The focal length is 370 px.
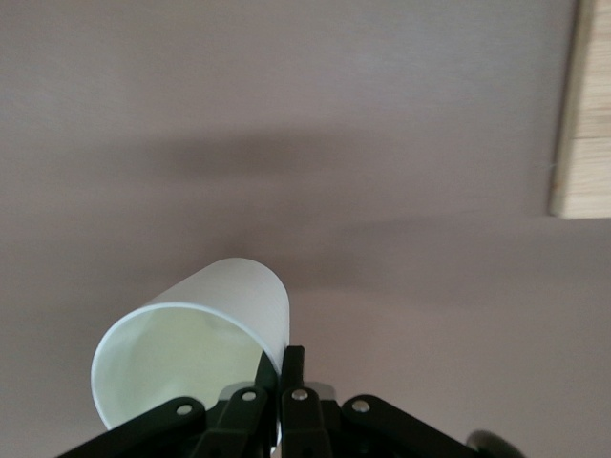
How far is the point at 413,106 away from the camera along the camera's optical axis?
0.812ft

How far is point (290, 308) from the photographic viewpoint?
11.97 inches

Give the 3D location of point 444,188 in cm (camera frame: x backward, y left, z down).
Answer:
(-26.3, -9.8, -3.0)

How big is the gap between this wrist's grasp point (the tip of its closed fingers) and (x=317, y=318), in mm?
143

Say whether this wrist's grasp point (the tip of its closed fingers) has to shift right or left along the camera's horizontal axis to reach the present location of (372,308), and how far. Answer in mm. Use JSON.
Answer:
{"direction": "right", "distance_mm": 63}

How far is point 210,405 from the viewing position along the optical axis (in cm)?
18.1

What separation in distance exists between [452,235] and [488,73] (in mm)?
112

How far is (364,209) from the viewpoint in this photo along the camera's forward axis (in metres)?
0.273

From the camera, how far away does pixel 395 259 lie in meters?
0.283

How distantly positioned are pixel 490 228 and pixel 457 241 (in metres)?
0.025

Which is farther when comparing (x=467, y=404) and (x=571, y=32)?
(x=467, y=404)

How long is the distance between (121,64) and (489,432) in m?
0.418

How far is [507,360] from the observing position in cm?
30.4

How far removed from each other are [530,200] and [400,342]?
5.79 inches

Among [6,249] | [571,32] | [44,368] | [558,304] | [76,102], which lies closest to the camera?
[571,32]

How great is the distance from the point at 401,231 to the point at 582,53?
15.4cm

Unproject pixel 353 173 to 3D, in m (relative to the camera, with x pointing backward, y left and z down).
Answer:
(-0.265, -0.033, -0.041)

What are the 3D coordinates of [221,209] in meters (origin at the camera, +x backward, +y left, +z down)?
(-0.281, 0.065, -0.016)

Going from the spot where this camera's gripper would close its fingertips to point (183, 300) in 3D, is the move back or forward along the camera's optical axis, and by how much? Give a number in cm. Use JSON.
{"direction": "back", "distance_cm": 1.9}

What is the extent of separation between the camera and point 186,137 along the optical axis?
10.48 inches

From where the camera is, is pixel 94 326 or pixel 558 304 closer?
pixel 558 304

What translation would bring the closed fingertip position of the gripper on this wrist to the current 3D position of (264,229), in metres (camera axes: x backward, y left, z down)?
(-0.120, 0.022, -0.061)

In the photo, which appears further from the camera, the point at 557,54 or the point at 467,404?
the point at 467,404

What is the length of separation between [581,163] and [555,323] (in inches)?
5.11

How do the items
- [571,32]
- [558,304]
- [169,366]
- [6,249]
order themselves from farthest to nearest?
[6,249]
[558,304]
[571,32]
[169,366]

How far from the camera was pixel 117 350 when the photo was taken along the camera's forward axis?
0.156 metres

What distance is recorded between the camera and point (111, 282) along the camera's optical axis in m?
0.310
